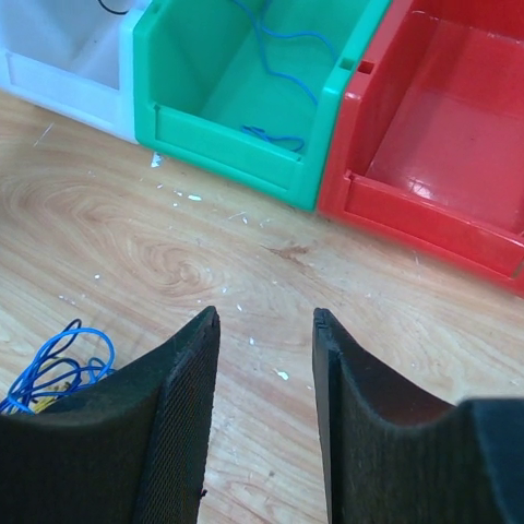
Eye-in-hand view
the white bin seen at column 60, row 44 L/R of the jaws	left
approach-axis distance from fingertips to the white bin seen at column 60, row 44	257 mm
the red bin seen at column 485, row 144 lateral side vs the fingertips	right
